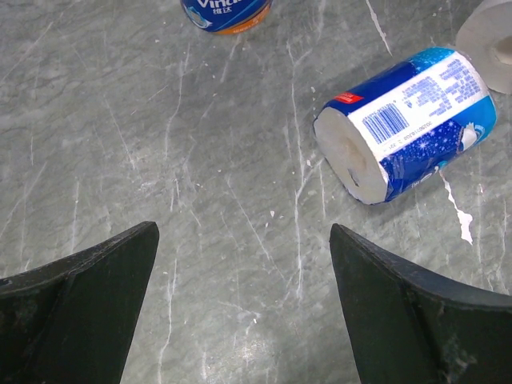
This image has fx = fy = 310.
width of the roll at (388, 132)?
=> About 9.3 cm, judging by the image.
